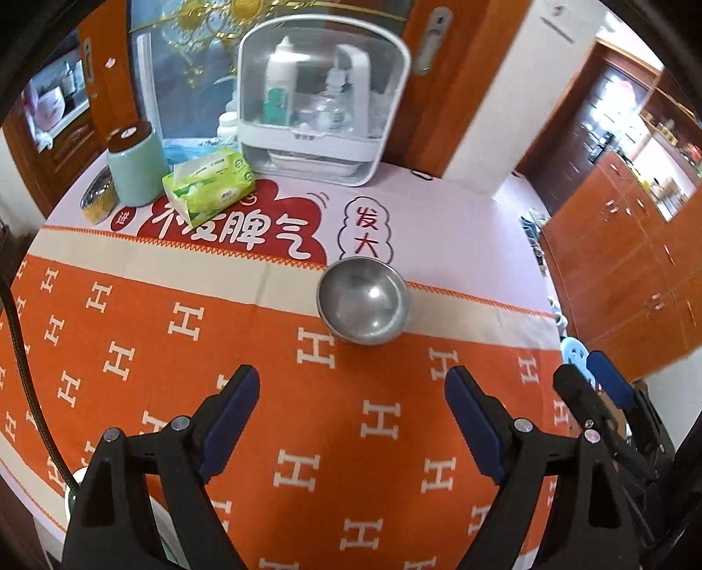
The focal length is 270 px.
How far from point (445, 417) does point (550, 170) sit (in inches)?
122.59

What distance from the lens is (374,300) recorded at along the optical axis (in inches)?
12.98

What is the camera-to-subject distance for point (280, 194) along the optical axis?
0.432 metres

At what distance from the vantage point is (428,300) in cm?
38.8

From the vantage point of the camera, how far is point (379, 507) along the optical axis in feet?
0.793

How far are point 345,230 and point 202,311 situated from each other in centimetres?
24.8

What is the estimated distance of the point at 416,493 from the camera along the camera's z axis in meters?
0.256

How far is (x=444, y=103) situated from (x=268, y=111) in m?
0.333

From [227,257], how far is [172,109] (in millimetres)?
458

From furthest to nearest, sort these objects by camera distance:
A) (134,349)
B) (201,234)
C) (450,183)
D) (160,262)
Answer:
(450,183) > (201,234) > (160,262) > (134,349)

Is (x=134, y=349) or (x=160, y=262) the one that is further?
(x=160, y=262)

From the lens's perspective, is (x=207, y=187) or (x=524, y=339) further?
(x=524, y=339)

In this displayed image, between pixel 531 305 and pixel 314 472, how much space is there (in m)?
0.464

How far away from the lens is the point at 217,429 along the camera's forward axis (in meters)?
0.074

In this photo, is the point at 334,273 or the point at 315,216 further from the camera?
the point at 315,216

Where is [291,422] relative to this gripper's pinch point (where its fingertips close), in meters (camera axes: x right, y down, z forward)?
(-0.065, 0.105, 0.144)

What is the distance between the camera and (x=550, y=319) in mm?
430

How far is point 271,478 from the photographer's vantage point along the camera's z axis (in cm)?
23.9

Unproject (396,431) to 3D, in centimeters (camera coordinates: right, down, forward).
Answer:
(5.6, 16.0, 29.1)

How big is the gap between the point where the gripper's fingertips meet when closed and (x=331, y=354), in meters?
0.196

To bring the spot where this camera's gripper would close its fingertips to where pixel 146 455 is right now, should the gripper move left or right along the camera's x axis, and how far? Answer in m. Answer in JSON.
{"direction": "left", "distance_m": 0.065}

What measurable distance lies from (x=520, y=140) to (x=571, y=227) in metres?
1.626

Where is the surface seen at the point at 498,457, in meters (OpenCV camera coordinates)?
(0.046, 0.049, 0.063)

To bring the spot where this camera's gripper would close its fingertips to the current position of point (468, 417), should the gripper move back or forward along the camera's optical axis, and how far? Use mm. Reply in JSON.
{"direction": "back", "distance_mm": 43}

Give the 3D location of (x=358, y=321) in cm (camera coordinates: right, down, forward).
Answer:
(1.1, 2.8, 31.3)

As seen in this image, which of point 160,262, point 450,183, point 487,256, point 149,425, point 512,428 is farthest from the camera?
point 450,183

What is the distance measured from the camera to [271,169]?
441 millimetres
